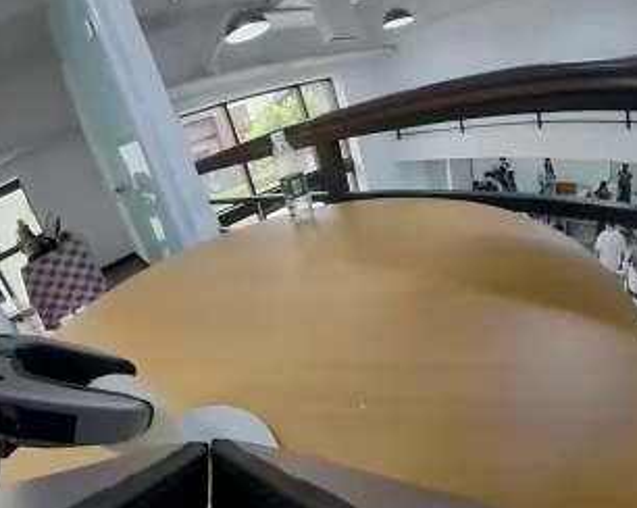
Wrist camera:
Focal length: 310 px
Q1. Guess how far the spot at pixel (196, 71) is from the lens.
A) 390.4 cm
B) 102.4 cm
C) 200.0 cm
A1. A

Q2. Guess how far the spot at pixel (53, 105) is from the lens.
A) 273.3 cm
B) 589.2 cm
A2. A

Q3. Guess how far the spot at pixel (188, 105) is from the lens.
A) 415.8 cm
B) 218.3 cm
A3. A

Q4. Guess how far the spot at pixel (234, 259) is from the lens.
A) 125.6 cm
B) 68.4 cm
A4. B

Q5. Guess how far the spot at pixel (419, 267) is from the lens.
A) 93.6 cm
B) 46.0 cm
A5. B

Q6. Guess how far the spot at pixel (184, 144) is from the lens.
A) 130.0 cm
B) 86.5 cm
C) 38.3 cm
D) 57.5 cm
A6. A

